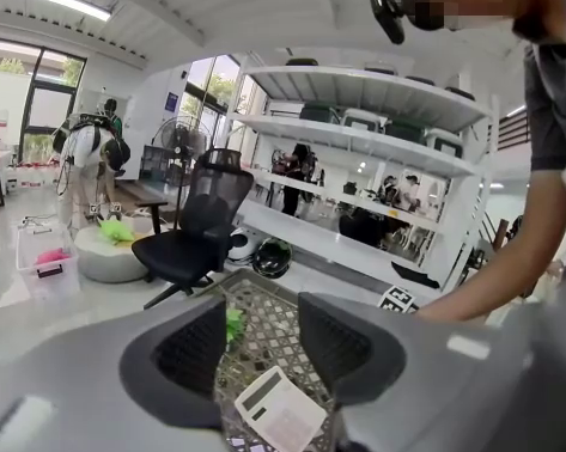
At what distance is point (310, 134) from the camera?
4.345ft

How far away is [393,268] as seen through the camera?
125.7cm

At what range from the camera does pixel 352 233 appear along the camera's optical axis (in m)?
2.227

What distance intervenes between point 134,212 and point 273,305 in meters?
2.448

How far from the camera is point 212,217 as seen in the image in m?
1.206

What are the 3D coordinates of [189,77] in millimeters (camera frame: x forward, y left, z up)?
(3430, 2402, 3942)

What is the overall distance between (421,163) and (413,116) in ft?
1.569

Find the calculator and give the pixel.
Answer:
(281, 411)

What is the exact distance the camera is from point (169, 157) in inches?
142.22

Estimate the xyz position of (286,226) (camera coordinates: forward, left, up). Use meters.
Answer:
(1.530, -0.031, -0.006)

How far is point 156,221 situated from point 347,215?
2154mm

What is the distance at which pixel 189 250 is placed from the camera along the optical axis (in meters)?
1.067

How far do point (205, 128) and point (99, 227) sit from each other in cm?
460.4

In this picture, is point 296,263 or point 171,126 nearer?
point 296,263

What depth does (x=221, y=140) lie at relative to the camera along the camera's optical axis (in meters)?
1.336

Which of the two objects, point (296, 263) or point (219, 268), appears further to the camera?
point (296, 263)

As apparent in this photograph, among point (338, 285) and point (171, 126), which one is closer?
point (338, 285)

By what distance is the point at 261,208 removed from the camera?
1.821 meters
